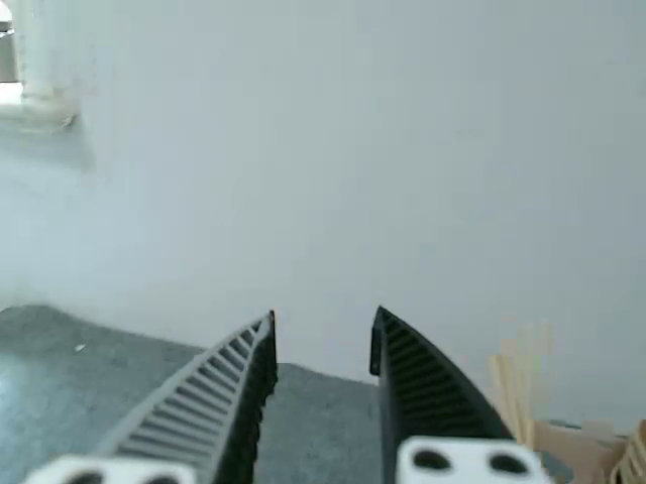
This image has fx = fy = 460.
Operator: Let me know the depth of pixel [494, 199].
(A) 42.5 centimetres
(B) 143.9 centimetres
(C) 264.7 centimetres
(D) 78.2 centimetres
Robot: (A)
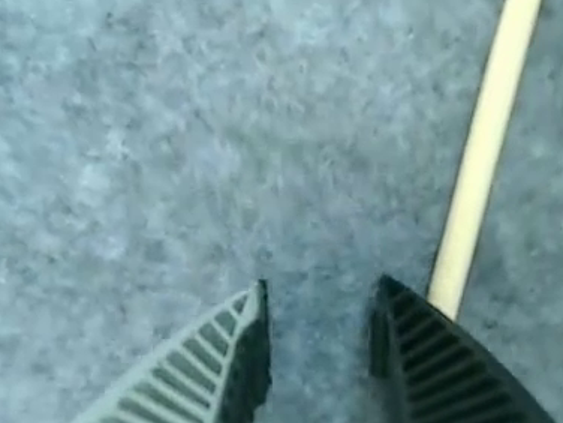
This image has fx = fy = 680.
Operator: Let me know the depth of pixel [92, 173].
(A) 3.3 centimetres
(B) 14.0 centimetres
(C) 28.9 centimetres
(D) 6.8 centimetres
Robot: (B)
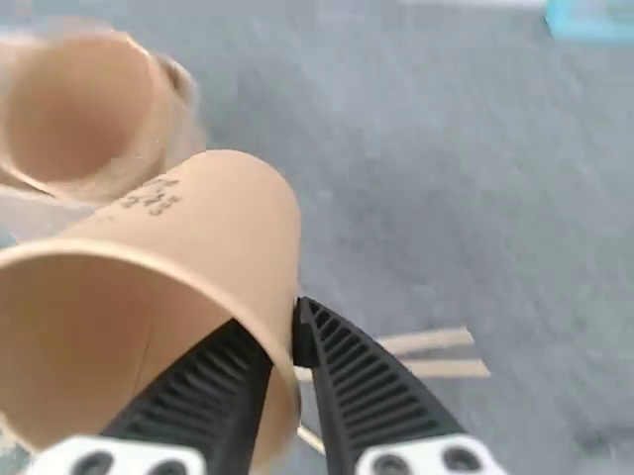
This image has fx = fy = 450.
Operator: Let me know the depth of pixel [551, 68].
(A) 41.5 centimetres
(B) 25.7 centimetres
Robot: (A)
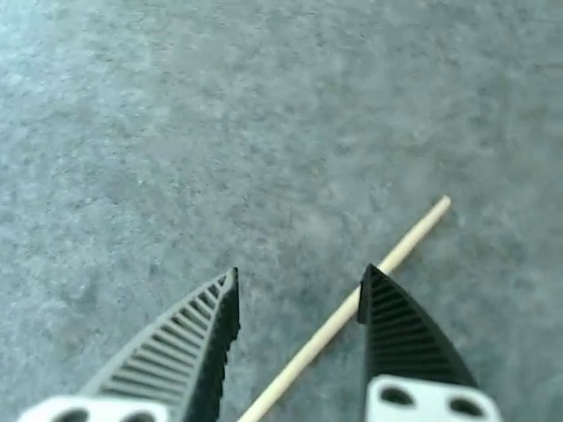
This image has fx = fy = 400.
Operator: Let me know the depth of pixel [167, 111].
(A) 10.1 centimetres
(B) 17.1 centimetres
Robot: (B)
